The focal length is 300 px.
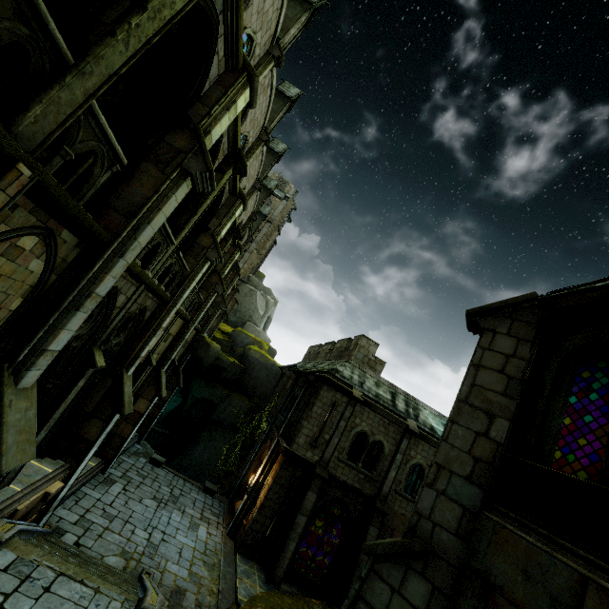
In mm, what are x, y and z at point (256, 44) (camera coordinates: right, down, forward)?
(-2181, -11812, 13820)

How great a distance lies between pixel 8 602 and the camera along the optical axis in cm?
577

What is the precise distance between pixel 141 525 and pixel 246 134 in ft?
70.2

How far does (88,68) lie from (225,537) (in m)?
19.6

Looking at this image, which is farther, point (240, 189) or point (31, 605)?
point (240, 189)

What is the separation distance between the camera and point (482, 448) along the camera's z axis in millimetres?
4586

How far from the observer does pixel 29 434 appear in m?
5.80

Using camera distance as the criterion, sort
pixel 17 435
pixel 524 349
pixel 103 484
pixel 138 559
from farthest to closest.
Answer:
pixel 103 484
pixel 138 559
pixel 17 435
pixel 524 349

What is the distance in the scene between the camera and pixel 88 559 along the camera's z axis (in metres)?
9.69

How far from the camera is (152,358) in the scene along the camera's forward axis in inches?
575

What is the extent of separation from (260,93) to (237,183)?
8.54 meters

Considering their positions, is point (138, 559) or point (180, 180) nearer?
point (180, 180)

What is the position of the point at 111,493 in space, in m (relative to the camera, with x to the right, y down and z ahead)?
(-9.08, 8.90, 14.35)

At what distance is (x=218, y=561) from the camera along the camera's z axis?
13.9 m

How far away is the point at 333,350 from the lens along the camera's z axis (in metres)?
23.8

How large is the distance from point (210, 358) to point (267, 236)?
916 inches

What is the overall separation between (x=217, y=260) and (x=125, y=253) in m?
6.51

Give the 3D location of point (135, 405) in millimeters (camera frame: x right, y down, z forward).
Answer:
(-9031, 5419, 16281)

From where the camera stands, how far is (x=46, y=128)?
389cm

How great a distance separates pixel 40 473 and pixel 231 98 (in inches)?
471

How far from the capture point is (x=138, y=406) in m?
16.3

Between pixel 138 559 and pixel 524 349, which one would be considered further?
pixel 138 559

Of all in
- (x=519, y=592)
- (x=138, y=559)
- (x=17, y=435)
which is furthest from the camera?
(x=138, y=559)
